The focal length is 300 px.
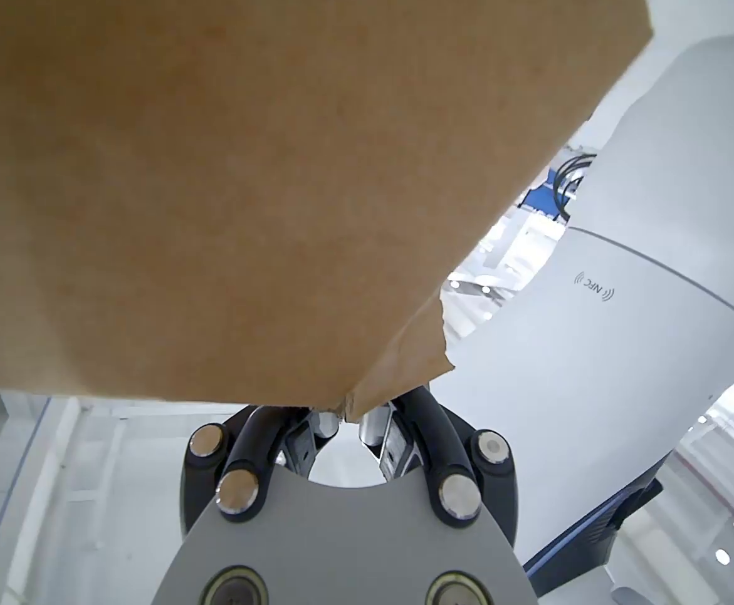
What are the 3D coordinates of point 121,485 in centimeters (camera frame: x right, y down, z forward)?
(-204.2, 152.8, 237.3)

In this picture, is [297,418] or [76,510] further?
[76,510]

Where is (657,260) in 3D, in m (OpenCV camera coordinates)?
(0.241, -0.034, 0.240)

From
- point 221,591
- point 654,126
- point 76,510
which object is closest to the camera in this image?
point 221,591

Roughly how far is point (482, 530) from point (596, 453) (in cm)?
29.4

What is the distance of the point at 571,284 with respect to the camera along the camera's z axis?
1.003 ft

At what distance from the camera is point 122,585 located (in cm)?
191.7

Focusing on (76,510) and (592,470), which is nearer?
(592,470)

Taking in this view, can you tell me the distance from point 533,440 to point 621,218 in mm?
226

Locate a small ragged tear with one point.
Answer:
[441,344]

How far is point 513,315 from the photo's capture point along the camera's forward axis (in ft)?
1.19

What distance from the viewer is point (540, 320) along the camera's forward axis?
32.9 cm

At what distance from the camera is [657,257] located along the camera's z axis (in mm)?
240

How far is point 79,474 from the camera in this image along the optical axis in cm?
237.3

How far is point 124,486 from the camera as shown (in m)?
2.36

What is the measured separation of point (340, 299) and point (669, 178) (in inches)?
12.45

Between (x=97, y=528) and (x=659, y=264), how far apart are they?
3502 millimetres

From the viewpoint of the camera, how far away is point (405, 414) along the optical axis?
0.08 metres
